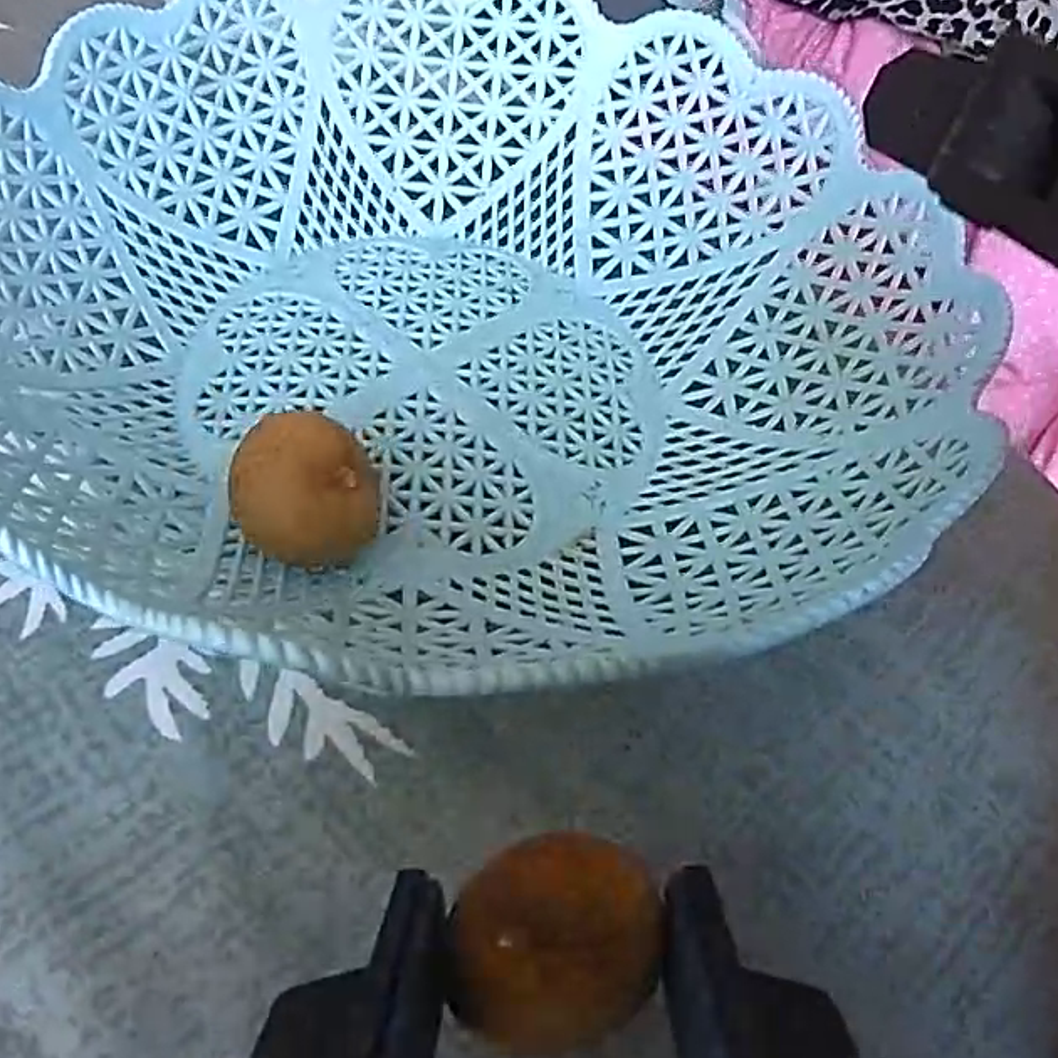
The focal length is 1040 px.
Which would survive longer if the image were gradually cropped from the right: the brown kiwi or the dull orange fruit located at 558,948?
the brown kiwi
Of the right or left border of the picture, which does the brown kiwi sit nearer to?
left
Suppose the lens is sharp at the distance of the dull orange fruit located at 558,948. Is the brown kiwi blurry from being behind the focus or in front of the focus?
behind the focus
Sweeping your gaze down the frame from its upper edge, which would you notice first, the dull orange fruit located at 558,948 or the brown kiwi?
the brown kiwi
